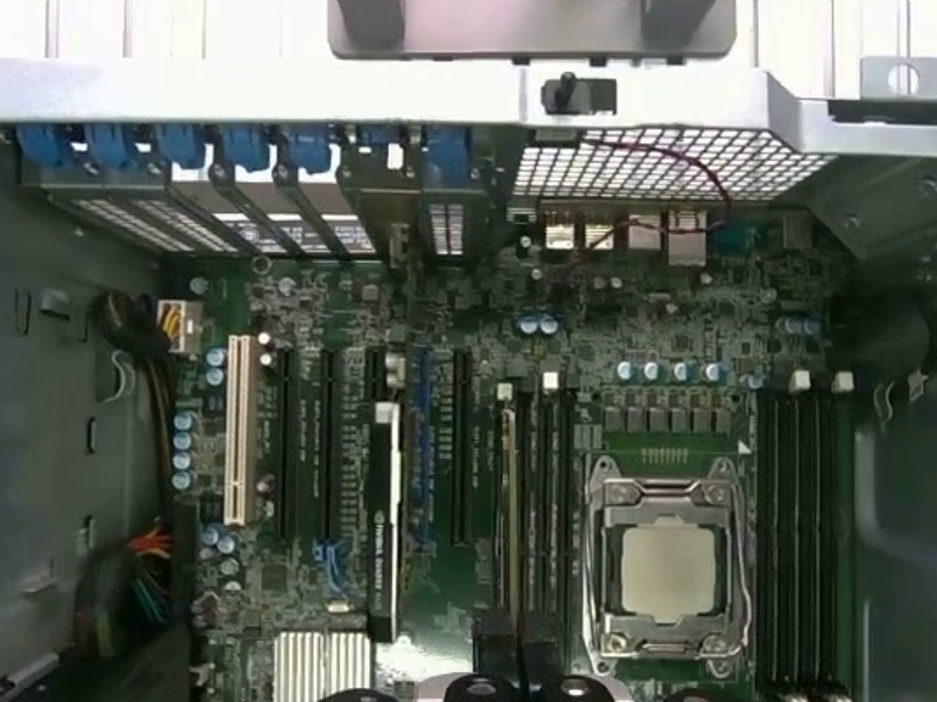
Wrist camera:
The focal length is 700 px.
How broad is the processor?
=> Looks like 4.5 centimeters.
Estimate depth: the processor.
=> Approximately 31.9 centimeters.
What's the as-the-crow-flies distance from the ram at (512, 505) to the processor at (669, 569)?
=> 7.8 centimeters or so.
